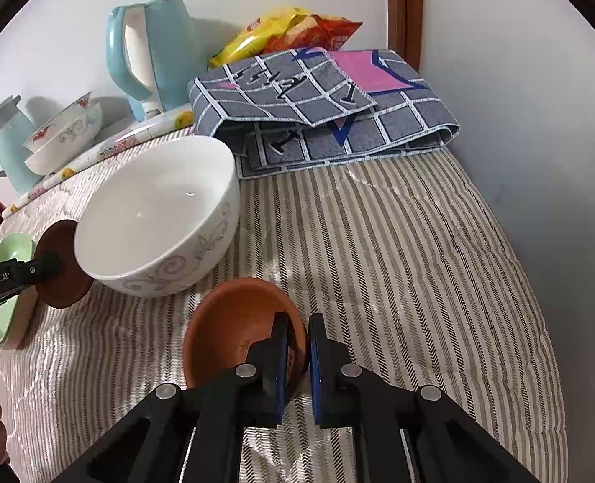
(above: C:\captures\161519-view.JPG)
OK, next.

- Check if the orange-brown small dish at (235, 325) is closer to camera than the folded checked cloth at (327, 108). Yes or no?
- Yes
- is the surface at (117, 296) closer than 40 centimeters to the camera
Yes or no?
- Yes
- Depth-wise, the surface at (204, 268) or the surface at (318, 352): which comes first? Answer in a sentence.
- In the comparison between the surface at (204, 268) and the surface at (318, 352), the closer to the camera is the surface at (318, 352).
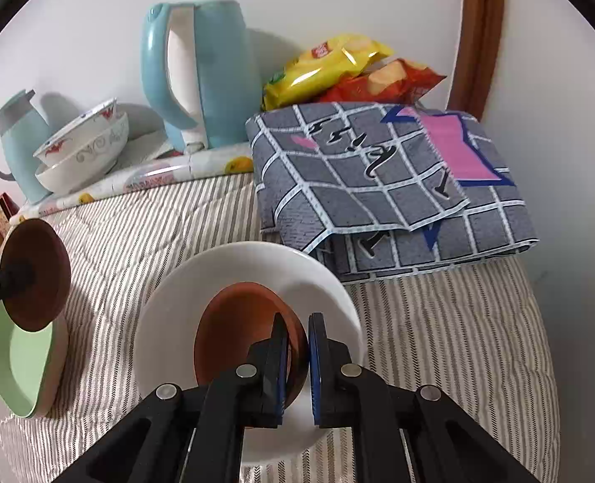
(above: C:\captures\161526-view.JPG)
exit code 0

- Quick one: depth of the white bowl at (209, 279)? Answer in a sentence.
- In camera coordinates, the white bowl at (209, 279) has a depth of 14.9 centimeters.
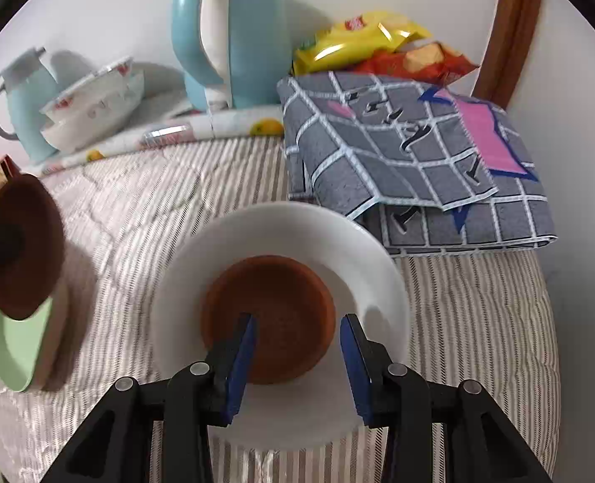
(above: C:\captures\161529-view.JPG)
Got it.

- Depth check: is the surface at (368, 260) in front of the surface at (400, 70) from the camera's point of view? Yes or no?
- Yes
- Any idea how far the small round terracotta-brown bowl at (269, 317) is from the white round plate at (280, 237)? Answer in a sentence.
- The vector from the small round terracotta-brown bowl at (269, 317) to the white round plate at (280, 237) has a length of 4.4 centimeters.
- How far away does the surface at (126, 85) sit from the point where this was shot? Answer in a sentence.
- The surface at (126, 85) lies at roughly 24.6 centimeters from the camera.
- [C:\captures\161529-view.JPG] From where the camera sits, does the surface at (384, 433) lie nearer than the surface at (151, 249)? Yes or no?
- Yes
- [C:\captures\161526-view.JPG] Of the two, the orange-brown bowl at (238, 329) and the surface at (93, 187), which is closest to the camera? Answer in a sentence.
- Of the two, the orange-brown bowl at (238, 329) and the surface at (93, 187), the one nearest the camera is the orange-brown bowl at (238, 329).
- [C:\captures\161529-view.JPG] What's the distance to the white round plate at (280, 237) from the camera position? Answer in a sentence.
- The image puts the white round plate at (280, 237) at a depth of 14.3 centimeters.
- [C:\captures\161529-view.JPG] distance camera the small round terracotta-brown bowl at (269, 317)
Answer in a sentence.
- The small round terracotta-brown bowl at (269, 317) has a depth from the camera of 13.6 centimeters.
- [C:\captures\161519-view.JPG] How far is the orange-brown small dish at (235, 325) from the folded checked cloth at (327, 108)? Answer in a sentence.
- The segment joining the orange-brown small dish at (235, 325) and the folded checked cloth at (327, 108) has a length of 20.8 centimeters.
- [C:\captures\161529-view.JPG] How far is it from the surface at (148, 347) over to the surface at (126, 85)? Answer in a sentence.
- The segment joining the surface at (148, 347) and the surface at (126, 85) has a length of 33.2 centimeters.
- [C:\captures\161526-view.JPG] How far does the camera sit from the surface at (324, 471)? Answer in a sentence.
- The surface at (324, 471) appears at a camera distance of 11.2 centimeters.
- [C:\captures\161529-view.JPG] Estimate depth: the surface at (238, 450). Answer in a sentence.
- From the lens, the surface at (238, 450) is about 11.6 centimeters away.
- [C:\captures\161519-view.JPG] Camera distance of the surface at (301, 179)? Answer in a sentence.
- The surface at (301, 179) lies at roughly 21.3 centimeters from the camera.
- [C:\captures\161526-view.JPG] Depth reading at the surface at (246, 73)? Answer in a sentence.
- In camera coordinates, the surface at (246, 73) has a depth of 26.0 centimeters.
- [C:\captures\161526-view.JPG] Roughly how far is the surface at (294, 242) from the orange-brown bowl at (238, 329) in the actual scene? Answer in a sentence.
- From the surface at (294, 242) to the orange-brown bowl at (238, 329) it is 6.5 centimeters.
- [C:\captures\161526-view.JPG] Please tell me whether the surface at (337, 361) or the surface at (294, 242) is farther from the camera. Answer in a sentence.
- For the surface at (337, 361) versus the surface at (294, 242), the deeper object is the surface at (294, 242).
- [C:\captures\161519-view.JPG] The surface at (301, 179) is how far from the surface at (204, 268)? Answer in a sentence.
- Measured in 3D, the distance from the surface at (204, 268) to the surface at (301, 179) is 11.5 centimeters.
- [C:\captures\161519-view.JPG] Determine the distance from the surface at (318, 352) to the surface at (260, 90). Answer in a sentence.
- distance from the surface at (318, 352) to the surface at (260, 90) is roughly 25.9 centimeters
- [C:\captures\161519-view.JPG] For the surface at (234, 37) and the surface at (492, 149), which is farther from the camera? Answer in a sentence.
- Between the surface at (234, 37) and the surface at (492, 149), the object deeper in the scene is the surface at (234, 37).
